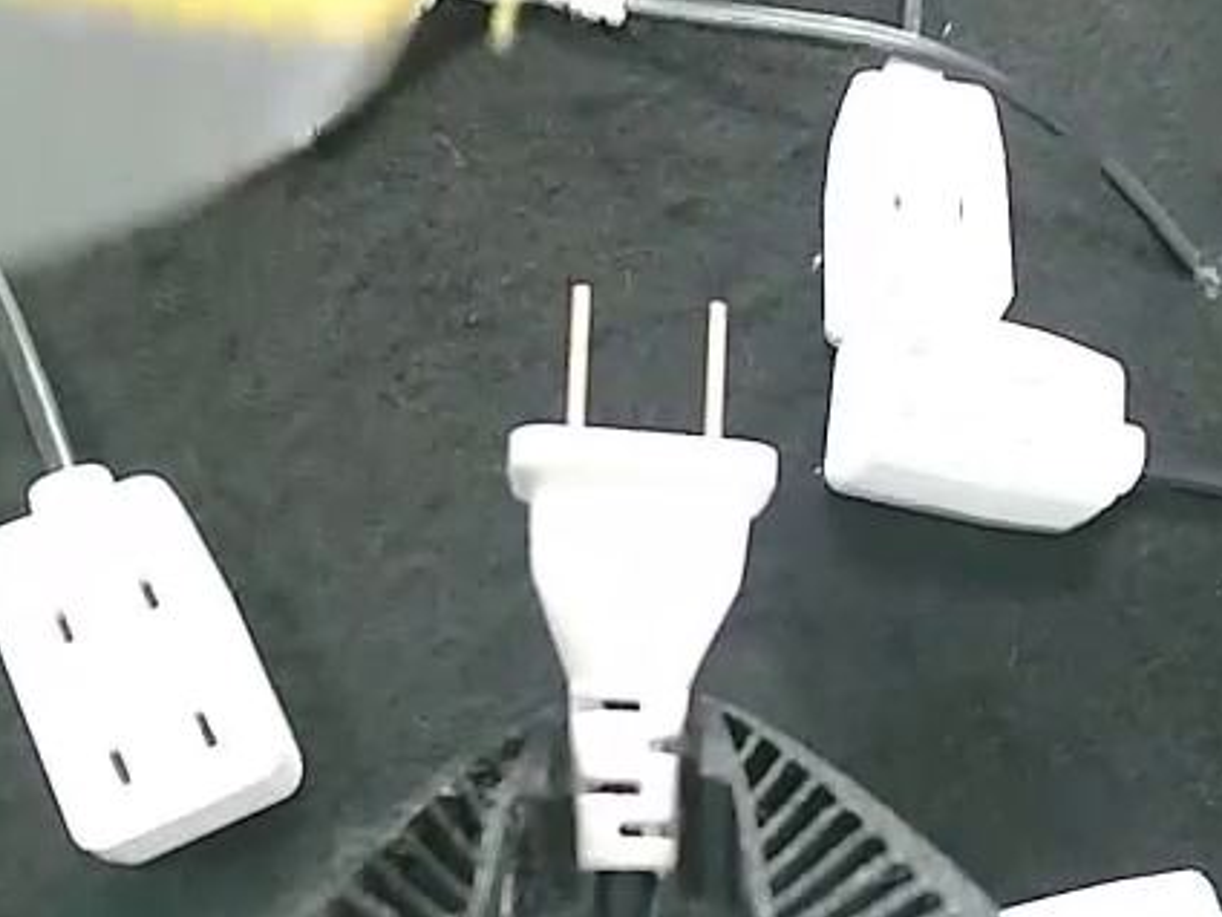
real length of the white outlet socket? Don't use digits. six centimetres
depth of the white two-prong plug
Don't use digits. thirteen centimetres
